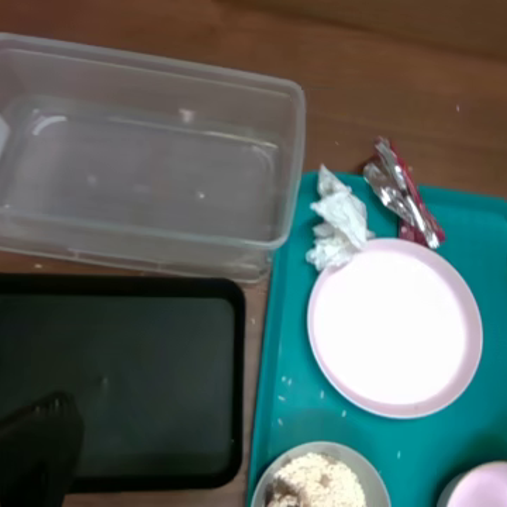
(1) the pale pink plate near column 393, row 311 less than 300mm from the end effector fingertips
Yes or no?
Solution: no
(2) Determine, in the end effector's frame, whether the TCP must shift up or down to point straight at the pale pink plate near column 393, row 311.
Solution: down
